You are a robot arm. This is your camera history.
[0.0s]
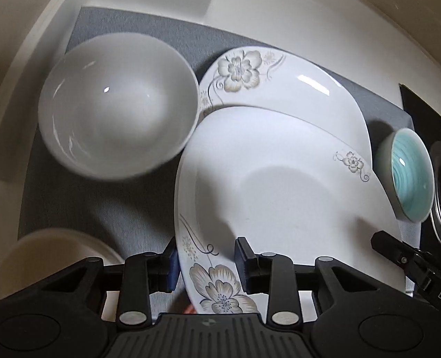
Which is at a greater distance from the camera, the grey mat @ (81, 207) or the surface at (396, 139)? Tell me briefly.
That would be the surface at (396, 139).
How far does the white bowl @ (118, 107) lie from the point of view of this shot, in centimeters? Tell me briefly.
The depth is 20.9 cm.
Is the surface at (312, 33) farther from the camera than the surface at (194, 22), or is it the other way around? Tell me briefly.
The surface at (312, 33) sits farther back.
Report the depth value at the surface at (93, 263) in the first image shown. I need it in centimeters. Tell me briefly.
Maybe 8.5 cm.
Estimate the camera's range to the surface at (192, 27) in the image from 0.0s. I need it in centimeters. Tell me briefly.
Roughly 24.8 cm.
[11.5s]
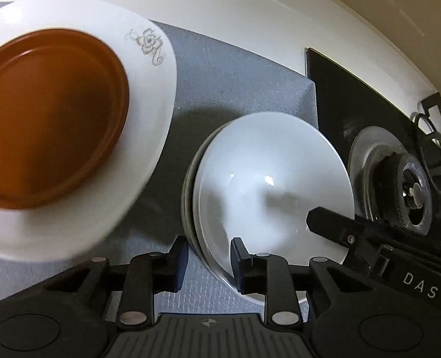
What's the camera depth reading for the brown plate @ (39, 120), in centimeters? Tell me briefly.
Roughly 15.3 cm.
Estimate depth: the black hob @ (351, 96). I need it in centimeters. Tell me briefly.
Close to 31.3 cm.
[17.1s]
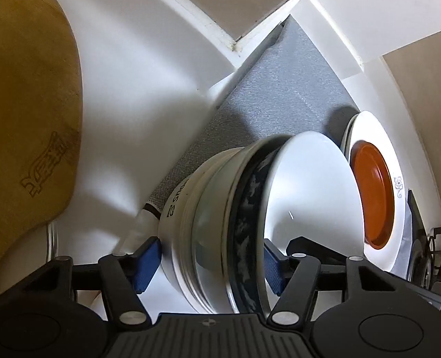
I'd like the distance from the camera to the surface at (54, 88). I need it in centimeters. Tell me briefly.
Somewhere near 13.5 cm.
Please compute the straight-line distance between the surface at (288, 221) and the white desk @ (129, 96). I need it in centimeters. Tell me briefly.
14.5 cm or so.
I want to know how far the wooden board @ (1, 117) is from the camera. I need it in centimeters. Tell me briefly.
Its depth is about 11.3 cm.
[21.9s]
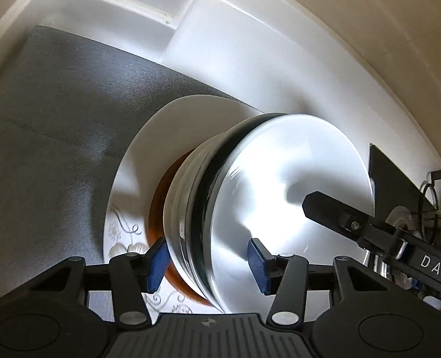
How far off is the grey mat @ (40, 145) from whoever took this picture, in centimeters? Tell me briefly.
Somewhere near 17.5 cm.
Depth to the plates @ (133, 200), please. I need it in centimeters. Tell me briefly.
About 18.8 cm.
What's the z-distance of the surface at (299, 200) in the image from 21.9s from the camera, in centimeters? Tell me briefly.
Close to 17.5 cm.
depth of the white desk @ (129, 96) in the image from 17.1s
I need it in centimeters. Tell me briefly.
17.8 cm from the camera.
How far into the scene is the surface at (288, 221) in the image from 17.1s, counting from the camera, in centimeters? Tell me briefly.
I'd estimate 17.3 cm.
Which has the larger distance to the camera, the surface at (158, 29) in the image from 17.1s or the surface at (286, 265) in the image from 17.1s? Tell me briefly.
The surface at (158, 29) in the image from 17.1s is further.
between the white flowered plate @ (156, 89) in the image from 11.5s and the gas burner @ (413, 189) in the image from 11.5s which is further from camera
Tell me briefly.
The farther one is the gas burner.
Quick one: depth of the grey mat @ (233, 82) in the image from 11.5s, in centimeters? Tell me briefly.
It's about 23.3 cm away.
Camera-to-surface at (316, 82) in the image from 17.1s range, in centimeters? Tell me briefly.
About 30.9 cm from the camera.
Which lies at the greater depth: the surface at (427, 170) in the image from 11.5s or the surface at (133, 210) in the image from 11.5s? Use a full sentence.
That would be the surface at (427, 170) in the image from 11.5s.
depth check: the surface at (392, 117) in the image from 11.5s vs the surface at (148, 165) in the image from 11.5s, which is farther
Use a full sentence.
The more distant is the surface at (392, 117) in the image from 11.5s.
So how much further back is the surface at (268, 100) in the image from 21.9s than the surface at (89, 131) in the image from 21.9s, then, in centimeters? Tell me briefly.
Around 10.2 cm, I think.
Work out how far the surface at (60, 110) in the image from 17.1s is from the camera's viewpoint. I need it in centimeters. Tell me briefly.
Around 13.6 cm.
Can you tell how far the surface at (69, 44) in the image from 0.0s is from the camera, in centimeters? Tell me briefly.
Around 20.0 cm.
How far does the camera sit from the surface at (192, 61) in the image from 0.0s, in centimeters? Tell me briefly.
Approximately 24.6 cm.
